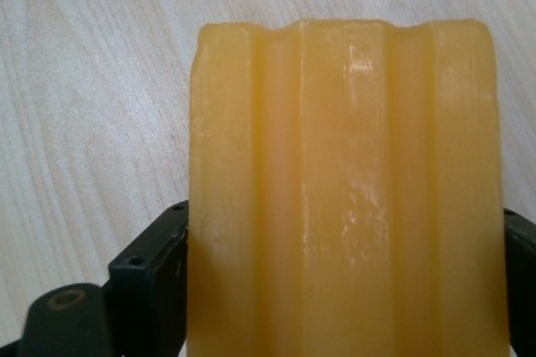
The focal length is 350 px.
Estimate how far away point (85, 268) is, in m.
0.11
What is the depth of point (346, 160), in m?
0.07
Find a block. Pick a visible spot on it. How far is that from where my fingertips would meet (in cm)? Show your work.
Where the fingertips would meet: pixel (329, 212), depth ≈ 11.2 cm
Block: pixel (348, 199), depth ≈ 7.5 cm
Forward = object depth - fingertip depth = 7.5 - 11.2 = -3.7 cm
Right of the fingertips ≈ 0.1 cm
Down from the fingertips ≈ -0.5 cm
Straight-line distance = √(forward² + right² + down²) = √((-3.7)² + 0.1² + (-0.5)²) = 3.7 cm
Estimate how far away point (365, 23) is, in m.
0.08
